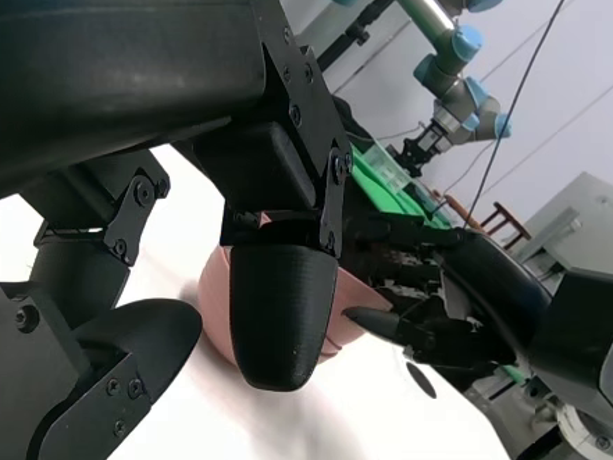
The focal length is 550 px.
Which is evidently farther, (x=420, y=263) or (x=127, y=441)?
(x=420, y=263)

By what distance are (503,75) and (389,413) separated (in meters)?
2.014

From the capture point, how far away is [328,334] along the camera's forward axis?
33.4 centimetres

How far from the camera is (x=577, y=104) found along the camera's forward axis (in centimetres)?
232.3

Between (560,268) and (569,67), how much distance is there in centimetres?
101.5

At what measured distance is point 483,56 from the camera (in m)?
2.243

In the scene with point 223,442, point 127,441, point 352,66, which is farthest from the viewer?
point 352,66

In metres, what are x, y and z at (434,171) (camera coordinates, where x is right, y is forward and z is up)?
(0.519, 2.287, 0.237)

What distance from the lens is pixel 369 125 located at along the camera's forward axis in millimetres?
2224

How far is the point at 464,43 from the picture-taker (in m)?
1.323

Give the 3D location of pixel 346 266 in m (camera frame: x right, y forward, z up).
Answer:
(0.025, 0.355, -0.023)

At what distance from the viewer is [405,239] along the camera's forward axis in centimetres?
34.3

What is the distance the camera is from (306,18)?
2.216 meters

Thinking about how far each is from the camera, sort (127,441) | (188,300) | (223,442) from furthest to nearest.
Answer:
(188,300)
(223,442)
(127,441)

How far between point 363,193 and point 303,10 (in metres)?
1.434

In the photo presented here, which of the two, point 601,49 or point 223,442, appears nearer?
point 223,442

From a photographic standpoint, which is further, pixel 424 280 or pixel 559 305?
pixel 424 280

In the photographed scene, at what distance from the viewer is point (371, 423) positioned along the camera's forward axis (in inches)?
20.01

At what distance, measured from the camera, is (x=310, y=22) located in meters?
2.128

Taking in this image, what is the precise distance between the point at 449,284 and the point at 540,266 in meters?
1.553

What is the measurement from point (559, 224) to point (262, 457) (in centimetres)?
169.4

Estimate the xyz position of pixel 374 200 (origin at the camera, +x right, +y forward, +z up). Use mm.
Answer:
(125, 1038, 54)

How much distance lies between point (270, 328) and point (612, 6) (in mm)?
2545
